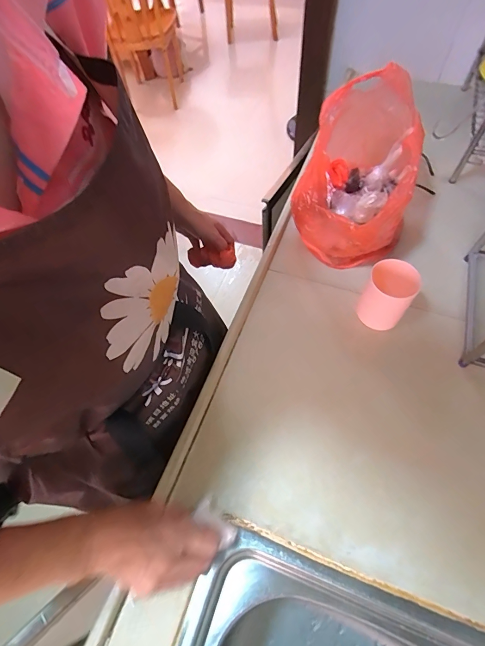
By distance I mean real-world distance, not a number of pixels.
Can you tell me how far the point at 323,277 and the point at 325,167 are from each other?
0.580 ft

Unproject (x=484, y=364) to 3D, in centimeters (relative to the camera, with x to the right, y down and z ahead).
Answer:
(34.5, 6.0, 49.3)

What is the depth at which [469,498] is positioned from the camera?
0.418m

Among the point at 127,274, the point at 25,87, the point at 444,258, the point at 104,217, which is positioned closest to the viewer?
the point at 25,87

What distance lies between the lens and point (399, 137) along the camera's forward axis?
0.585 metres

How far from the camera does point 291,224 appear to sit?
2.097ft

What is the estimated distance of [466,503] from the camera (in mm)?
417

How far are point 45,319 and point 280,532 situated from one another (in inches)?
14.32

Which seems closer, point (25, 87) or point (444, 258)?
point (25, 87)

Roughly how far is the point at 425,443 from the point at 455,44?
0.921 metres

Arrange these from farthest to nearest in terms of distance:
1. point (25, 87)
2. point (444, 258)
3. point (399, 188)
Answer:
point (444, 258) → point (399, 188) → point (25, 87)

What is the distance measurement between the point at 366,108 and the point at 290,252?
256mm

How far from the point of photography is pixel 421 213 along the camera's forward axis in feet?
2.252

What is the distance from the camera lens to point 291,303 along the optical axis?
0.599 metres

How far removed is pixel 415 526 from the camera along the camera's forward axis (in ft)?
1.353

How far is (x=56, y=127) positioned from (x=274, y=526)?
1.451 ft

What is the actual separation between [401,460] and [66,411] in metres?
0.410

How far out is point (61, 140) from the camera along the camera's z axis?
178 mm

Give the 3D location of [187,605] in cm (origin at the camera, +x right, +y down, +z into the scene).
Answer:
(-6.2, 31.8, 38.9)

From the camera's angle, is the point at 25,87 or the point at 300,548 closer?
the point at 25,87

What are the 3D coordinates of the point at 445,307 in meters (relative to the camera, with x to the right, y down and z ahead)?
(0.339, -0.027, 0.577)

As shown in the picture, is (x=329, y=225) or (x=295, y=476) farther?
(x=329, y=225)

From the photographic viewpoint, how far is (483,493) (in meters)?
0.418
